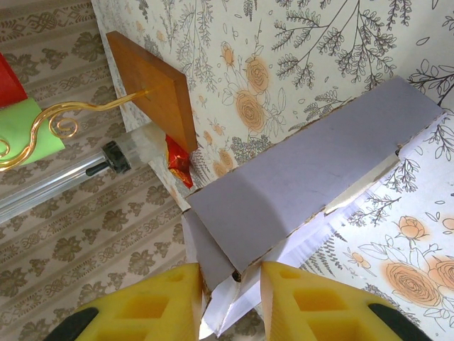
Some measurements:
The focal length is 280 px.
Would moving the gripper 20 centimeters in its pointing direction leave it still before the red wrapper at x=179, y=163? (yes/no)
yes
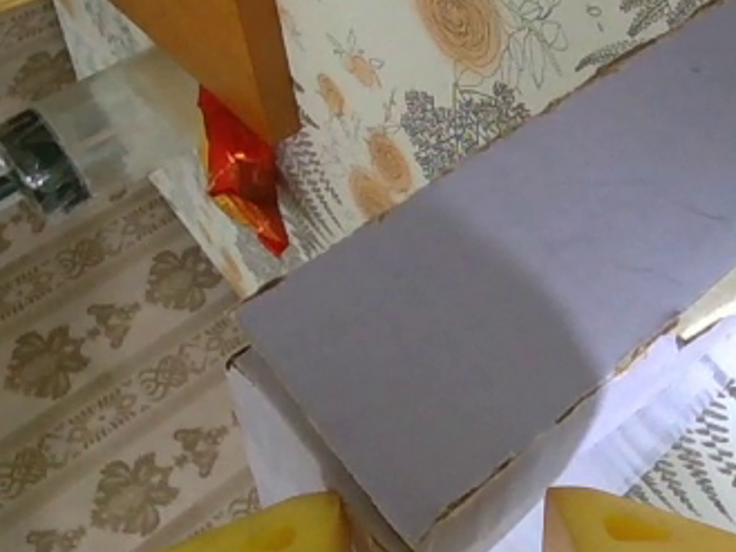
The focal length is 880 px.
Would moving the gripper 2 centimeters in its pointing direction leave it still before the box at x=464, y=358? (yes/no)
no
